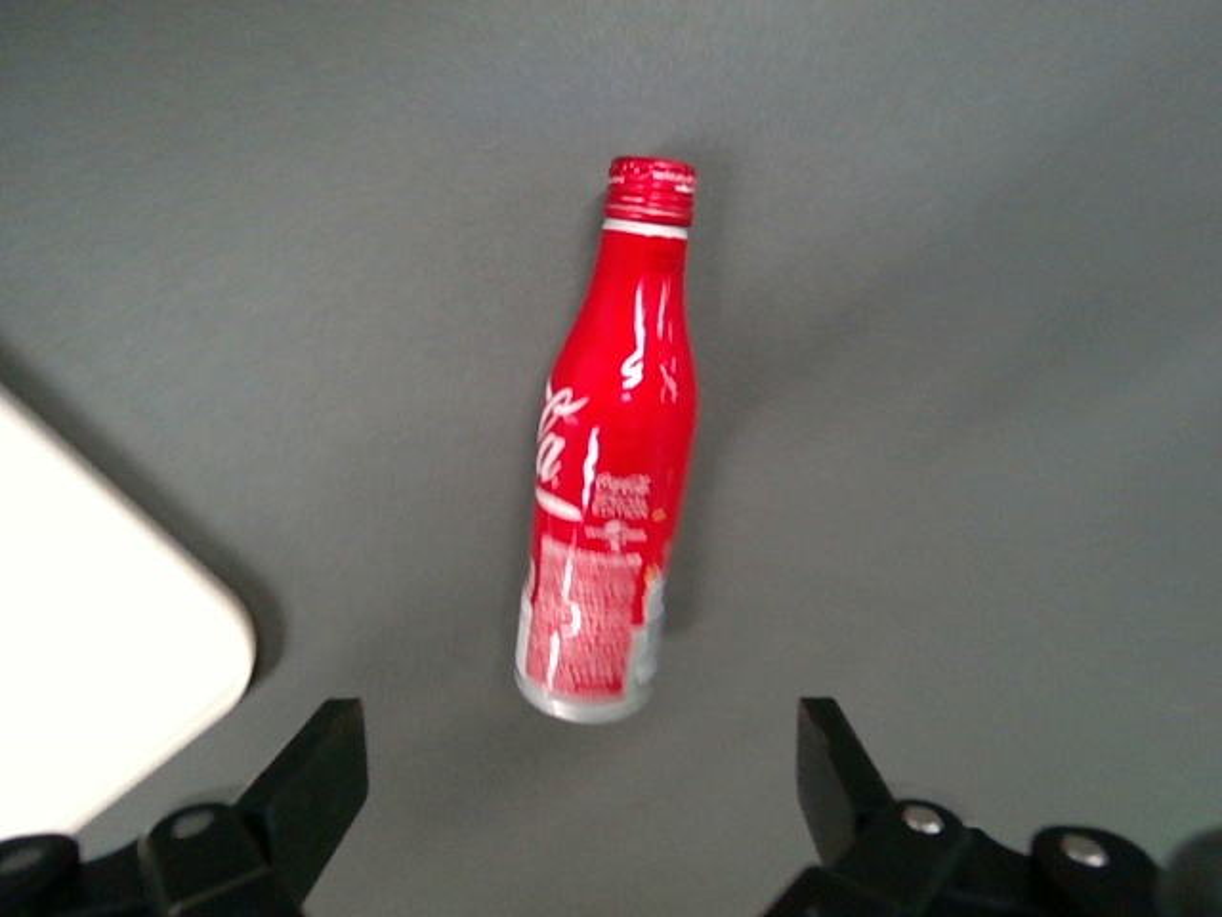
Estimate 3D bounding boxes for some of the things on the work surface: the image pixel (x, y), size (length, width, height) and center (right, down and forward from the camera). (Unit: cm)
1. red aluminum bottle: [617, 421]; [16.9, 4.5, 5.8]; [0.0, -0.6, 24.0] cm

